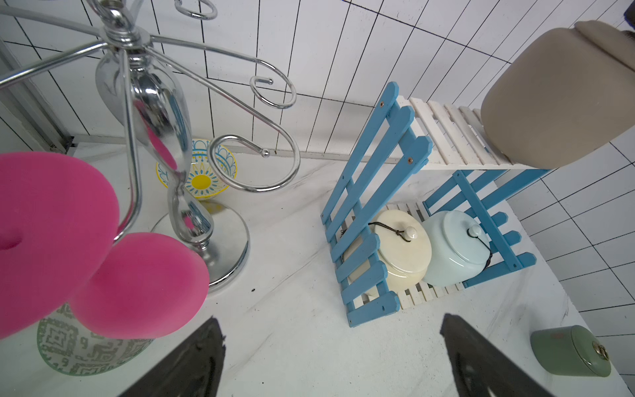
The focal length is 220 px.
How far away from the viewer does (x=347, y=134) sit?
545 mm

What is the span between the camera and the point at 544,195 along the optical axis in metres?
0.685

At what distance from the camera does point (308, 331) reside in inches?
14.00

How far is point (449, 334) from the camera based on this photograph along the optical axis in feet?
0.278

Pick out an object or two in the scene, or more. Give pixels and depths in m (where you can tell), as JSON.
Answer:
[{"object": "pink goblet", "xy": [52, 224]}, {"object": "chrome stand", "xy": [151, 103], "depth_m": 0.152}, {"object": "green jar", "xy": [567, 350], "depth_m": 0.427}]

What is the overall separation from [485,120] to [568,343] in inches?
18.68

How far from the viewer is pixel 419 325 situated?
42.3cm

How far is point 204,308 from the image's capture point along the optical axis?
0.325 m

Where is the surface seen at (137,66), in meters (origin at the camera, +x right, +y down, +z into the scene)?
(-0.119, -0.078, 0.138)

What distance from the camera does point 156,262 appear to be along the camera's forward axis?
166mm

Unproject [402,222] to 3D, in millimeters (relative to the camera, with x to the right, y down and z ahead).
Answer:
(117, 34, 351)

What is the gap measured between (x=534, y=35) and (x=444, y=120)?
15.99 inches

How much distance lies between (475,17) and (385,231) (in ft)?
1.287

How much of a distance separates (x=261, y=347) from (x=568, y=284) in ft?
2.857

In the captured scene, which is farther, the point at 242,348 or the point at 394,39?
the point at 394,39

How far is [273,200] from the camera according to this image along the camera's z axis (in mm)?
454

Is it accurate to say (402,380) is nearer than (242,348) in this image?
No

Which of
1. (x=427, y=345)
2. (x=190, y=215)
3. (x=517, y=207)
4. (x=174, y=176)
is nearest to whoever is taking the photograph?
(x=174, y=176)
